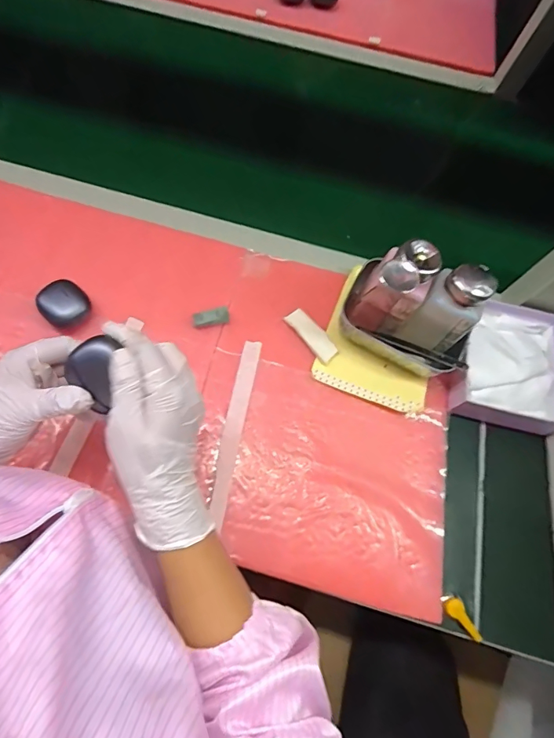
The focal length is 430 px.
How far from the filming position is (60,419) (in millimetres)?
434

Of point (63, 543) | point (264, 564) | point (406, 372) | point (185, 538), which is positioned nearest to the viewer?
point (63, 543)

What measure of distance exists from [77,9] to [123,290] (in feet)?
2.259

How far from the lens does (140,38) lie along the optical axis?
819 mm

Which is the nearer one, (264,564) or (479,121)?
(264,564)

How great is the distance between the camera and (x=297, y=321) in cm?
51.4

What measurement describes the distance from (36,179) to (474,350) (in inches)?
23.75

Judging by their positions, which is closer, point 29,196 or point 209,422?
point 209,422

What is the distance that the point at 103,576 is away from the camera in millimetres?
269

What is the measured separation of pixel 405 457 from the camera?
0.475 m

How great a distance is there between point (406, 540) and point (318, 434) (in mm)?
129

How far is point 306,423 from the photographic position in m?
0.476

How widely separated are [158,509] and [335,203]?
0.888 metres

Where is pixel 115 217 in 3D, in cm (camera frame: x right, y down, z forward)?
(-21.1, -19.8, 53.4)

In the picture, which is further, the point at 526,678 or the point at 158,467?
the point at 526,678

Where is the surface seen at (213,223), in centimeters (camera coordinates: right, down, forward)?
(-8.5, -19.2, 55.5)

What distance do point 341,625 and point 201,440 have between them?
0.344 metres

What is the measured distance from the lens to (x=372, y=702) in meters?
0.542

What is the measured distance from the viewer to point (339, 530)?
0.444 metres

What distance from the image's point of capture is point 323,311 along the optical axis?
20.62 inches

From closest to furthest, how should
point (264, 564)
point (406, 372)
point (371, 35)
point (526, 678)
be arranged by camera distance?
point (264, 564) < point (406, 372) < point (526, 678) < point (371, 35)

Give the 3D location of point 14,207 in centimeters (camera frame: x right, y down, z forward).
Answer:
(-34.6, -21.3, 52.3)

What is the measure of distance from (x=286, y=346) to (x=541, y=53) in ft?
2.072
